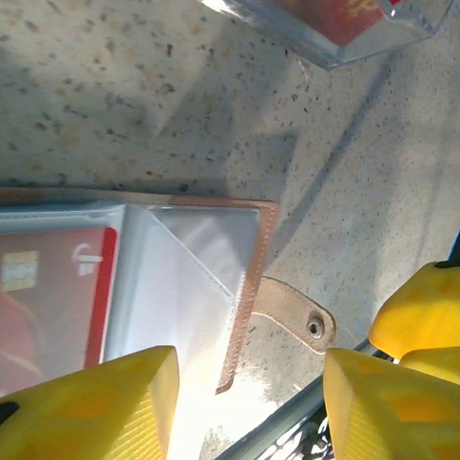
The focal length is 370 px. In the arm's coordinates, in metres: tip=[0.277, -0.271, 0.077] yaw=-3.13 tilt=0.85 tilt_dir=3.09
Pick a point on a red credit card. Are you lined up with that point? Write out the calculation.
Red credit card: at (26, 307)
Where the gripper would land if lowered vertically: (135, 281)
Gap right in the image ≈ -0.031 m
Gap up in the image ≈ 0.009 m (measured in the arm's xy plane; from this camera angle, the point appears below the landing spot)
Image right, in the arm's axes = (cos(yaw), sin(yaw)) = (cos(-3.13), sin(-3.13)) = (-1.000, -0.012)
Image up, in the arm's axes = (-sin(yaw), cos(yaw)) = (0.012, -1.000)
Move = gap right * image right + gap up * image up = -0.031 * (-1.000, -0.012) + 0.009 * (0.012, -1.000) = (0.031, -0.009) m
New position = tip + move = (0.277, -0.271) + (0.031, -0.009) = (0.308, -0.280) m
Length of the move = sqrt(0.031^2 + (-0.009)^2) = 0.032 m
Lined up (within 0.02 m)? 0.032 >= 0.02, so no
